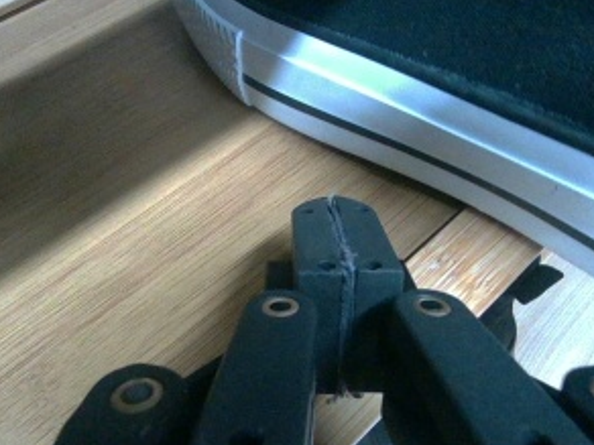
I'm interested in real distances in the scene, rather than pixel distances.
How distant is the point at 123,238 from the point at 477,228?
0.094m

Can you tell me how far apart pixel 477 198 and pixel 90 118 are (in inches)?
4.91

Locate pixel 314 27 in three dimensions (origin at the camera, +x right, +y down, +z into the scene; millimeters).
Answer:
(4, -51, 114)

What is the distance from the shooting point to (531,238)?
4.30 inches

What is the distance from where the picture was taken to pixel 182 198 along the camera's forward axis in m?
0.128

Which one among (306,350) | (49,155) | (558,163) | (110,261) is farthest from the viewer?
(49,155)

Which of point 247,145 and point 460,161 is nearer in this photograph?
point 460,161

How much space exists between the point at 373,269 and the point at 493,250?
48 mm

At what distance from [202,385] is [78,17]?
6.97 inches

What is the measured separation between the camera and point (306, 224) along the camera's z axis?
90 millimetres

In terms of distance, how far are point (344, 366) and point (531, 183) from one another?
0.060 metres

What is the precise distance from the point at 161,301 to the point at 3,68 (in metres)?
0.125

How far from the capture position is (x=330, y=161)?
0.132 meters

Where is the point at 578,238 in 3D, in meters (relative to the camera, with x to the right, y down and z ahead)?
(0.065, 0.004, 0.102)

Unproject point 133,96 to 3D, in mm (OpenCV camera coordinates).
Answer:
(-57, -44, 153)

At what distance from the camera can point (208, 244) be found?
0.389ft

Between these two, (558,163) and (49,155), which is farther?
(49,155)

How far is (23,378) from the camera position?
0.102 metres

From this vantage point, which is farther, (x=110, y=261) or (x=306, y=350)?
(x=110, y=261)

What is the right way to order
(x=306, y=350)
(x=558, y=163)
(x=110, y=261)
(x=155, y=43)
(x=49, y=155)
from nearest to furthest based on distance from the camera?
(x=306, y=350) < (x=558, y=163) < (x=110, y=261) < (x=49, y=155) < (x=155, y=43)

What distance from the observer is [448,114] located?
10.5 cm

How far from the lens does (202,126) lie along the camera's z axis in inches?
5.61

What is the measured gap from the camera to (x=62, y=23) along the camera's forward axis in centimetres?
17.9
